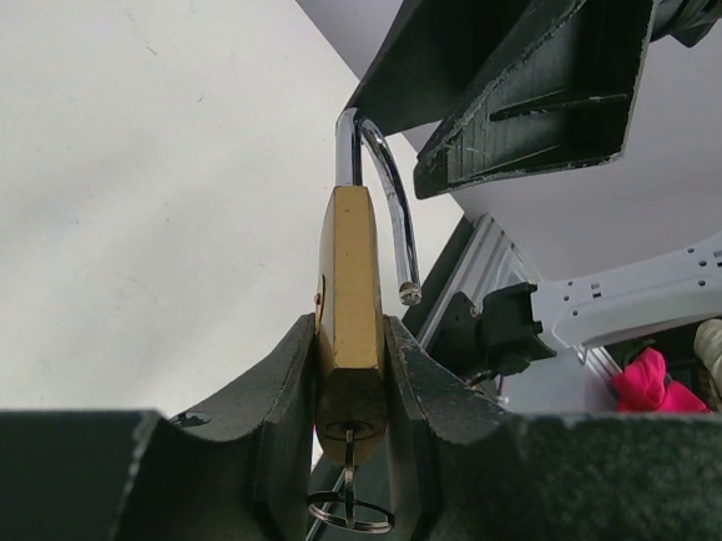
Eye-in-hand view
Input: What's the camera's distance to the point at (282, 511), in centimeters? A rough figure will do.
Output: Somewhere near 8 cm.
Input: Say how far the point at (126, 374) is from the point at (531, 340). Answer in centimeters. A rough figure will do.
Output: Straight line: 38 cm.
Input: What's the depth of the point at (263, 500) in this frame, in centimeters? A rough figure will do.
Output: That's 7 cm.
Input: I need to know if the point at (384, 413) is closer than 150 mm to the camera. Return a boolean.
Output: true
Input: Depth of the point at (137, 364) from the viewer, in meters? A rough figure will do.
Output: Roughly 0.39 m from the viewpoint.
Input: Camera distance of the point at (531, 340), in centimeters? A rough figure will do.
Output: About 51 cm.
